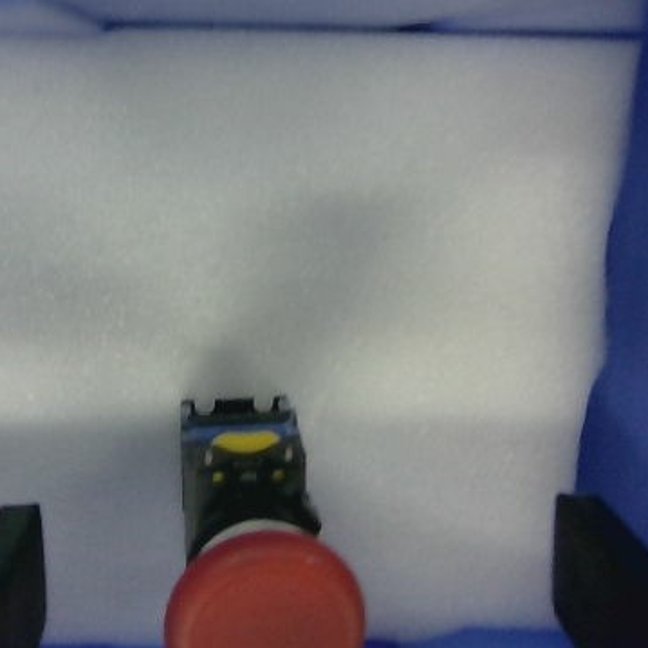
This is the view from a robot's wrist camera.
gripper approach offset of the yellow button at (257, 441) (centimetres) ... 4
